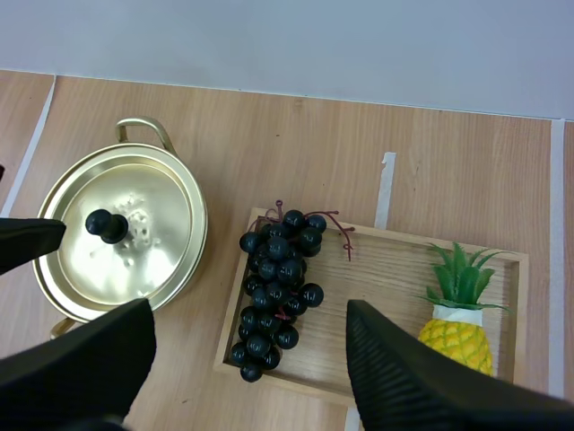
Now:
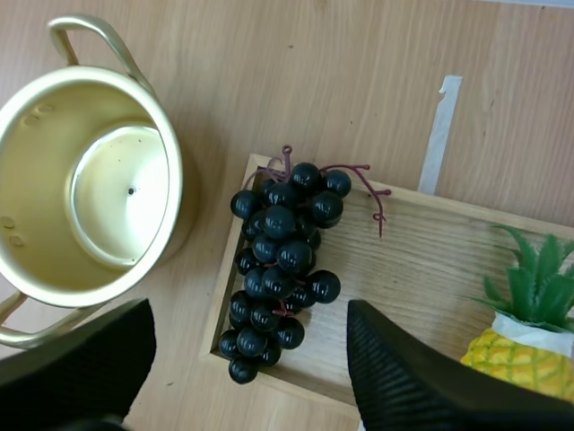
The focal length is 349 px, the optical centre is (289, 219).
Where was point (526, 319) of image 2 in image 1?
[451, 302]
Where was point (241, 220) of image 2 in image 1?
[247, 254]
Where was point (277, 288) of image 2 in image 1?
[278, 296]
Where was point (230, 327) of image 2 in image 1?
[239, 339]
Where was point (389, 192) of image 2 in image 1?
[353, 229]
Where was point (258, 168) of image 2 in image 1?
[258, 217]
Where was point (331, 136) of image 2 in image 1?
[309, 194]
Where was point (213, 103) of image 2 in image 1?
[221, 174]
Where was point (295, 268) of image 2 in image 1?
[291, 279]
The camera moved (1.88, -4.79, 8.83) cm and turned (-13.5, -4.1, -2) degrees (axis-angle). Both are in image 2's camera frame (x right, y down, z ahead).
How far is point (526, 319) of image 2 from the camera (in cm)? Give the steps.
Match in image 1: (451, 302)
Lens distortion: small
Corrected for the turn = (451, 302) rotated by (13.5, 4.1, 2) degrees = (475, 226)
Shift in y = 226 - 319 = -93 px
Pixels from centre = 226 - 219 = 7 px
Depth = (focal length * move down - pixels from centre * move ahead) / shift = (349 * (-4.79) - 7 * 8.83) / (-93) = (-1671.71 - 61.81) / (-93) = -1733.52 / (-93) = 18.6 cm
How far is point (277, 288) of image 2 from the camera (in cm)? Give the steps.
Match in image 1: (278, 296)
Lens distortion: small
Corrected for the turn = (278, 296) rotated by (13.5, 4.1, 2) degrees = (302, 213)
Shift in y = 213 - 288 = -75 px
Pixels from centre = 213 - 219 = -6 px
Depth = (focal length * move down - pixels from centre * move ahead) / shift = (349 * (-4.79) - (-6) * 8.83) / (-75) = (-1671.71 - (-52.98)) / (-75) = -1618.73 / (-75) = 21.6 cm
